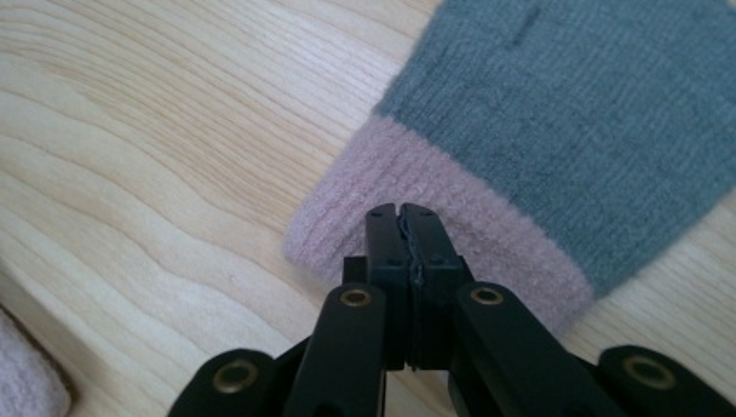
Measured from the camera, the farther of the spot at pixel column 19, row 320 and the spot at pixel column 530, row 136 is the spot at pixel column 19, row 320.
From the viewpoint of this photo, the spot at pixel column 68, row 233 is 137 millimetres away.
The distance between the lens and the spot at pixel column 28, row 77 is 151 millimetres.
